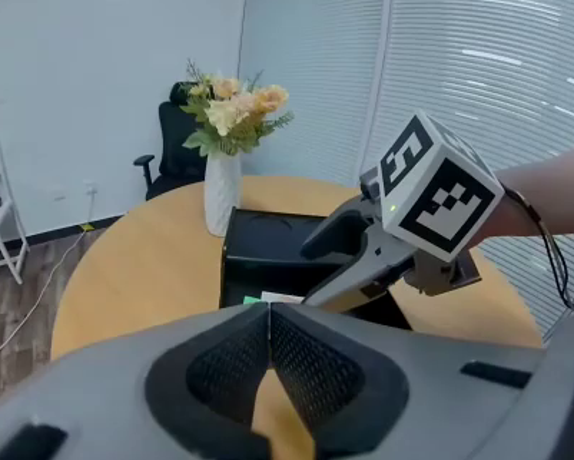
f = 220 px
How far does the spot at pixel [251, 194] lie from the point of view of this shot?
25.6 inches.
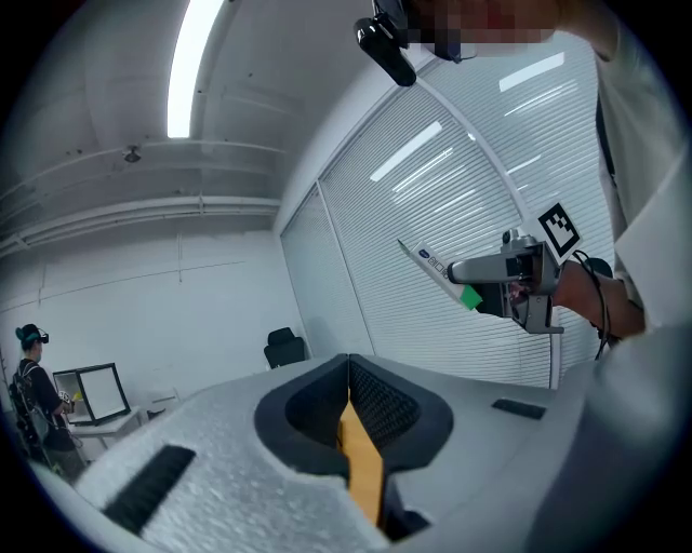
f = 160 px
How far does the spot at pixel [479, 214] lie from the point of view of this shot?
24.5 inches.
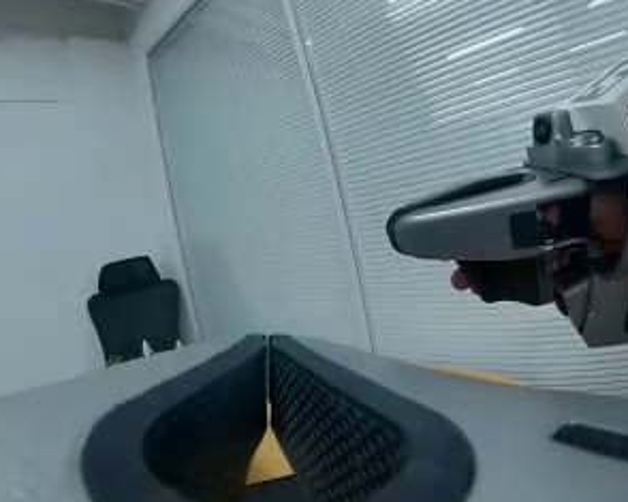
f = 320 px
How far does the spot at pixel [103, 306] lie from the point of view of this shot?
62.5 inches.
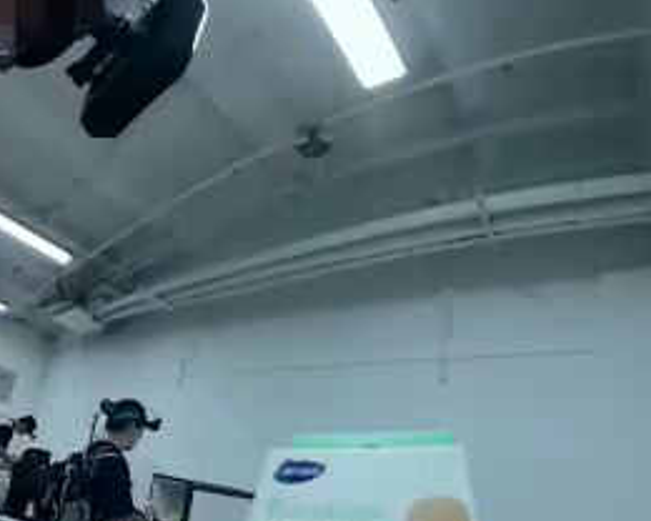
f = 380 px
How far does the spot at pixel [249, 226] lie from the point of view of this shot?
138.9 inches.
